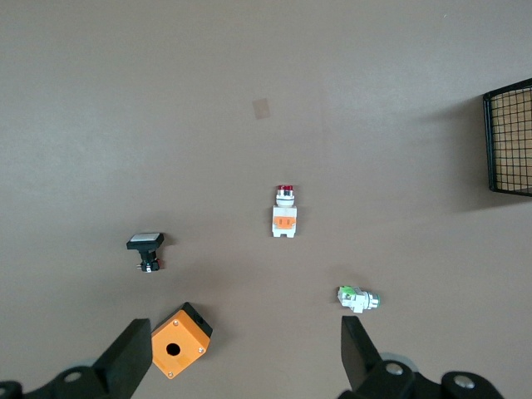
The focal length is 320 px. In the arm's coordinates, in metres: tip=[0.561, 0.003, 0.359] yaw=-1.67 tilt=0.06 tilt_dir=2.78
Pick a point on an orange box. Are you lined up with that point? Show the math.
Orange box: pixel (181, 338)
Spot straight below the gripper: (265, 209)
Error right in the picture ≈ -0.133 m
Error up in the picture ≈ -0.190 m
Picture right, in the arm's axes = (cos(yaw), sin(yaw)) = (cos(-1.67), sin(-1.67)) = (-0.099, -0.995)
Picture up, in the arm's axes = (-sin(yaw), cos(yaw)) = (0.995, -0.099)
Move = error right × picture right + error up × picture up = -0.133 × (-0.099, -0.995) + (-0.190) × (0.995, -0.099) = (-0.176, 0.151) m
Goal = tip + move = (0.561, 0.003) + (-0.176, 0.151) = (0.385, 0.154) m
Distance to move = √((-0.176)² + 0.151²) = 0.232 m
Lined up (within 0.02 m)? 0.232 ≥ 0.02, so no
